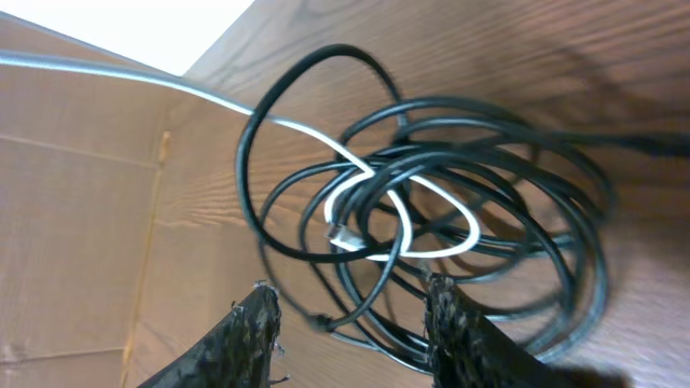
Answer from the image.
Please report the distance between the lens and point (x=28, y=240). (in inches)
24.6 inches

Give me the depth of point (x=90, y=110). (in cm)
70.1 centimetres

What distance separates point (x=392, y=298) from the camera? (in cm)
23.8 centimetres

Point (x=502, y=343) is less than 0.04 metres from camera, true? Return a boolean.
False

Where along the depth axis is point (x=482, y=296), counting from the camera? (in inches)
7.6 inches

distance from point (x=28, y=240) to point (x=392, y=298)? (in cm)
71.4 centimetres

